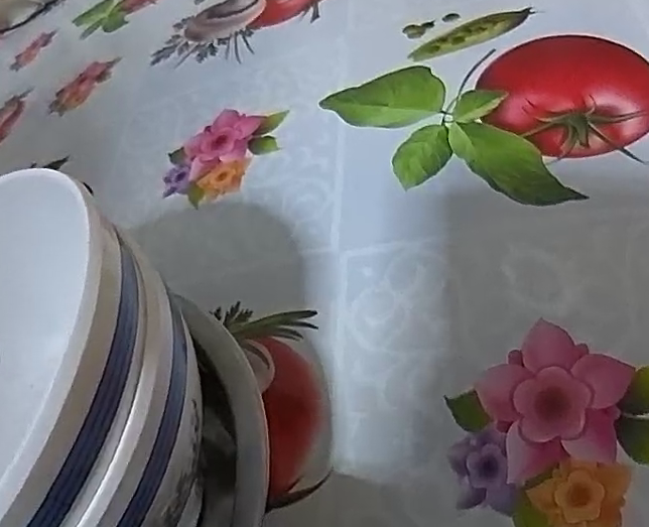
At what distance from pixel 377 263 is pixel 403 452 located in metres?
0.06

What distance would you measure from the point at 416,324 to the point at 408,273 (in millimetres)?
18

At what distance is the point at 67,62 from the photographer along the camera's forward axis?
16.64 inches

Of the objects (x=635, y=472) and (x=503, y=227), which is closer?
(x=635, y=472)

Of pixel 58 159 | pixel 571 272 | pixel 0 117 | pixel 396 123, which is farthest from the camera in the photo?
pixel 0 117

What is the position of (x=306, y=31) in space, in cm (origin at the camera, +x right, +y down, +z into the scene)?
(-0.5, -11.4, 29.0)

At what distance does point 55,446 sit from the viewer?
8.2 cm

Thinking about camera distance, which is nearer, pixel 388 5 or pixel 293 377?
pixel 293 377

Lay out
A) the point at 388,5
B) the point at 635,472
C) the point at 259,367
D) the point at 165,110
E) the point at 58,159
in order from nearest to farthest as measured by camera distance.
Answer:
the point at 635,472
the point at 259,367
the point at 388,5
the point at 165,110
the point at 58,159

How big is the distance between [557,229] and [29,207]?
0.459 ft

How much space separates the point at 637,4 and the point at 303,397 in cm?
20.4

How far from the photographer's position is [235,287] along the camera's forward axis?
8.21 inches

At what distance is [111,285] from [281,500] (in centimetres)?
8.5

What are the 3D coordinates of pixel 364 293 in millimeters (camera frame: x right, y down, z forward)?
(12, 9, 185)

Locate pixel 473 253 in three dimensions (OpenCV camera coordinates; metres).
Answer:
(0.043, -0.004, 0.178)

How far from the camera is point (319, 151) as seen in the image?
0.761 ft

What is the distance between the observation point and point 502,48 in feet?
0.74

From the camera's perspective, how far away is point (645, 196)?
165mm

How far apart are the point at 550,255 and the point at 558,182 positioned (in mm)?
27

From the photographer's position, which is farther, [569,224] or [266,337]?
[266,337]

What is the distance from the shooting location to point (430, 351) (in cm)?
16.5

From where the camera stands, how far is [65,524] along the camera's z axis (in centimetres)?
8.5

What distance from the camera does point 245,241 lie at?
22.0cm
